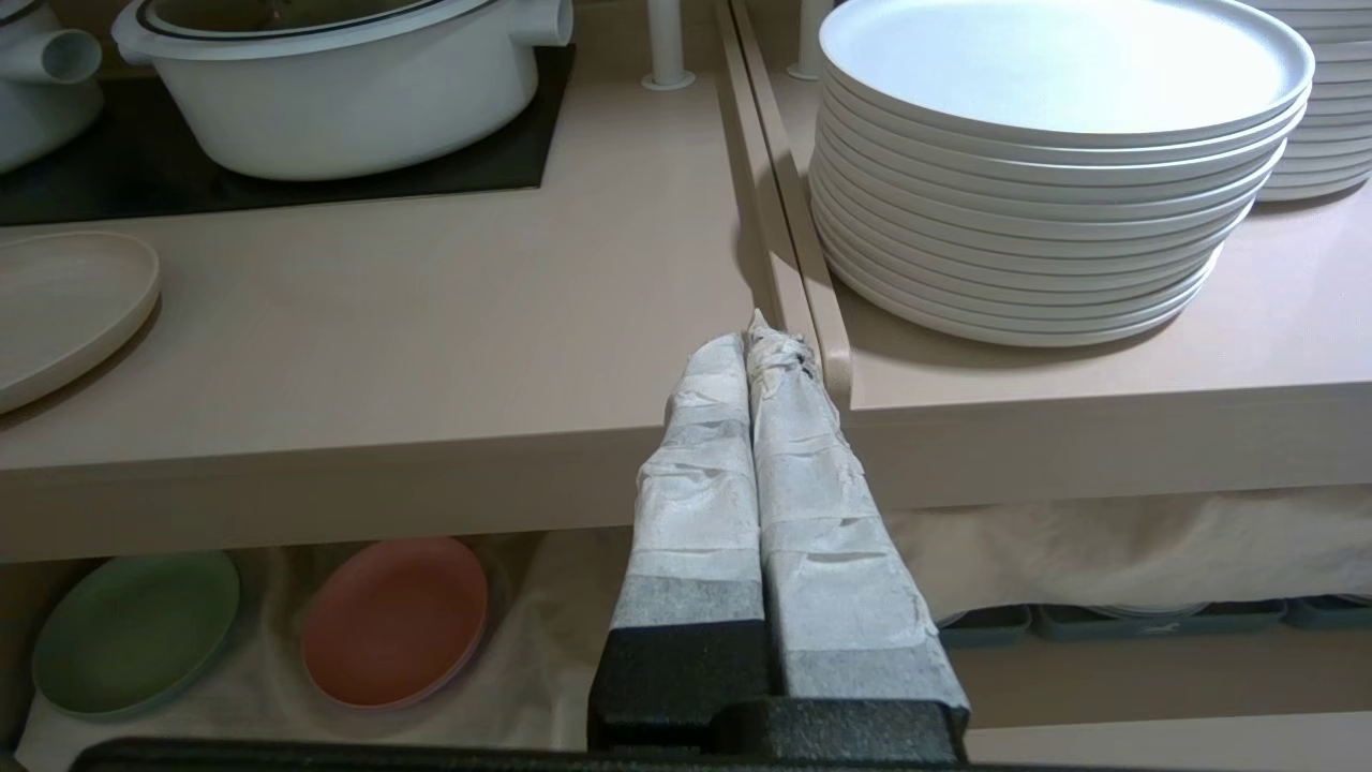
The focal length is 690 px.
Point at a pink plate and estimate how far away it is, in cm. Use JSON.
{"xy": [396, 622], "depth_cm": 71.7}
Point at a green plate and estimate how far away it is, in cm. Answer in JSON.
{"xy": [135, 632], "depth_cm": 72.6}
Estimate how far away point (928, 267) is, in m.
0.347
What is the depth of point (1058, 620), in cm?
70.0
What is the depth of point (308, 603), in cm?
74.1
